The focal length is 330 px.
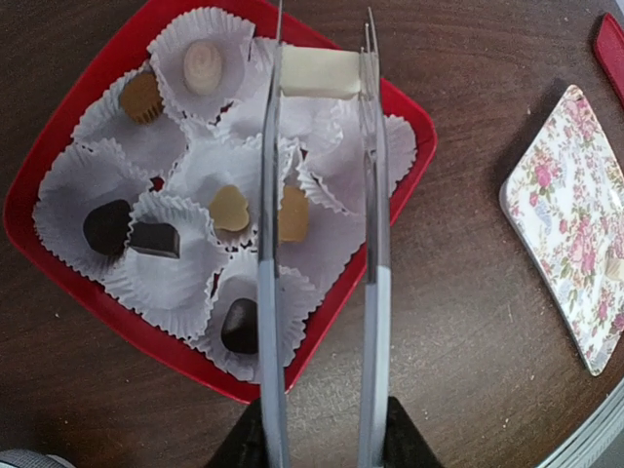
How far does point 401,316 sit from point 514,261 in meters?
0.12

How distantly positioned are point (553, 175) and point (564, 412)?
28.5 cm

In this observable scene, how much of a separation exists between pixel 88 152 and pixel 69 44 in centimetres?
11.4

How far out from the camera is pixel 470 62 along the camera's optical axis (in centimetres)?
24.5

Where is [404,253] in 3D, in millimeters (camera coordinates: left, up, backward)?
(-60, -7, -229)

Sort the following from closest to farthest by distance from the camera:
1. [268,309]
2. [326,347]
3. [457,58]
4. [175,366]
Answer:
1. [268,309]
2. [175,366]
3. [326,347]
4. [457,58]

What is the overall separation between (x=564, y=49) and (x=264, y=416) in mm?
478

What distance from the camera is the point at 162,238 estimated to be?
16.8cm

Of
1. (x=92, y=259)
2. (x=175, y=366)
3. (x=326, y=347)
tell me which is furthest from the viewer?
(x=326, y=347)

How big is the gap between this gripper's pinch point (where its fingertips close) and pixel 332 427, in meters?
0.15

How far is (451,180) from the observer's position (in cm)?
23.9

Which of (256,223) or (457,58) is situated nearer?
(256,223)

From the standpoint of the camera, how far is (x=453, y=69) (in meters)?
0.24

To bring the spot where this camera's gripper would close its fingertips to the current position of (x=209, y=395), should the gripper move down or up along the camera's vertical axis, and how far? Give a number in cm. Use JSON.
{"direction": "down", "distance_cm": 5.0}

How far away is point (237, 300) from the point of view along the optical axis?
184 mm

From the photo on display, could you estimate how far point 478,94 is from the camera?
246mm

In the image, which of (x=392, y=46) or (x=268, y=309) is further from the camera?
(x=392, y=46)

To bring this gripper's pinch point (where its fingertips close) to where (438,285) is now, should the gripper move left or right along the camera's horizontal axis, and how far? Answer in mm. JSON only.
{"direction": "right", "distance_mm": 88}

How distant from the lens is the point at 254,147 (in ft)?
0.60

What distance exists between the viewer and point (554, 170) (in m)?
0.27

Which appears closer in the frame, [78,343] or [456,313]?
[78,343]

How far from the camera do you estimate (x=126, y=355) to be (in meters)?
0.18

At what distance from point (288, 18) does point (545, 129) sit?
0.27 m

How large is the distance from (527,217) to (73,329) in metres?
0.37

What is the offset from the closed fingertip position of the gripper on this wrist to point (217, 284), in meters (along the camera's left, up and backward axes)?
(0.059, 0.030, -0.085)

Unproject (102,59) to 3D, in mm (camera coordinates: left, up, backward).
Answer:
(116, 98, -130)

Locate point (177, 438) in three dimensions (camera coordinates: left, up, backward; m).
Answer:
(0.103, -0.140, -0.193)
